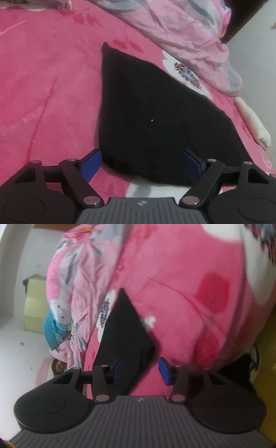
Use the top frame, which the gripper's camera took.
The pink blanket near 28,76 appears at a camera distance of 164 mm.
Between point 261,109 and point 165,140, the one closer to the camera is point 165,140.
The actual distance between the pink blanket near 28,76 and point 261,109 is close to 1880 mm.
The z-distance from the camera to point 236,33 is 1851 mm.
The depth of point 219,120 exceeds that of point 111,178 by 292 mm.
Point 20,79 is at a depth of 154 mm.
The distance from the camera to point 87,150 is 163 mm.
